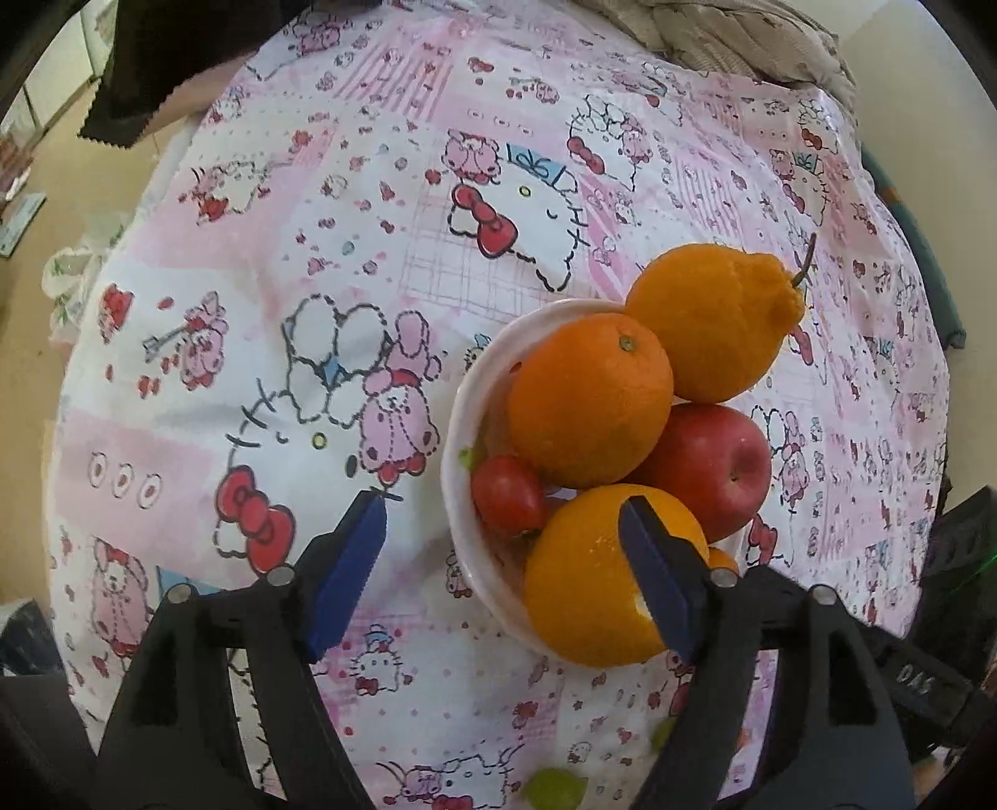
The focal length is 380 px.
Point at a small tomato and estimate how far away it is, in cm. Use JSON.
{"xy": [505, 496], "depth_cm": 15.3}
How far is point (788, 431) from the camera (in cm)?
27.2
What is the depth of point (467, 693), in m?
0.145
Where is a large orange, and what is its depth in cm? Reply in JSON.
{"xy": [586, 592], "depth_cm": 11.8}
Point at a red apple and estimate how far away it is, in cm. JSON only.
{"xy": [711, 468], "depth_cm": 15.9}
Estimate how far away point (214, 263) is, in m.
0.155
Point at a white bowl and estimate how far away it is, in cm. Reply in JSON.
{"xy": [465, 412], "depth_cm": 16.7}
